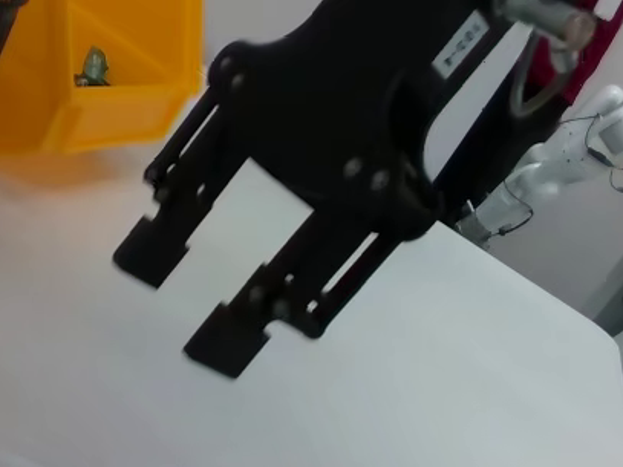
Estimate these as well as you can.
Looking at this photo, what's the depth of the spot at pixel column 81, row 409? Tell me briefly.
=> It's about 0.339 m away.
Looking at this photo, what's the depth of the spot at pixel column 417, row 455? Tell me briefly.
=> It's about 0.451 m away.
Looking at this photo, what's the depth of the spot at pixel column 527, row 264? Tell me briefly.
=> It's about 2.502 m away.
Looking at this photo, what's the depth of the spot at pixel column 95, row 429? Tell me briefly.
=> It's about 0.334 m away.
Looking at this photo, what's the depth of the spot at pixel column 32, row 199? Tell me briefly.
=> It's about 0.458 m away.
